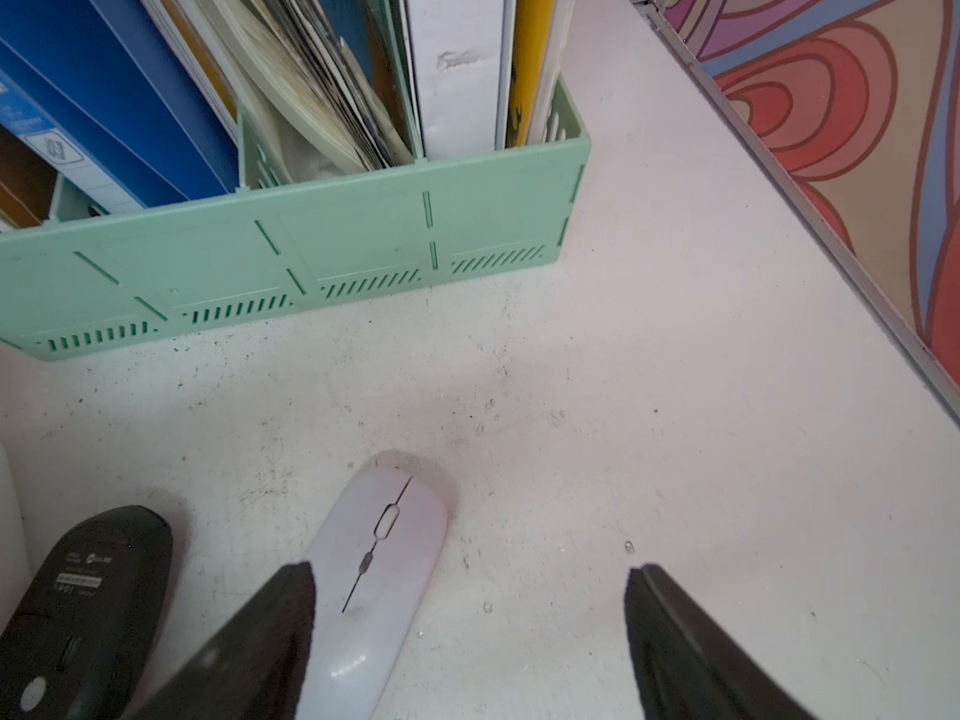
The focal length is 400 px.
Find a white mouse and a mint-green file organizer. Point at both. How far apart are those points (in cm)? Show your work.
White mouse: at (380, 538), depth ≈ 19.0 cm
Mint-green file organizer: at (68, 288), depth ≈ 20.1 cm
Gap in the image plane ≈ 19.4 cm
Depth gap = 20.1 − 19.0 = 1.1 cm
Distance = √(gap in the image plane² + depth gap²) = √(19.4² + 1.1²) = 19.4 cm
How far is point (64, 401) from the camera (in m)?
0.237
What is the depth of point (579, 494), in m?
0.220
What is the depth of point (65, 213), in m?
0.181
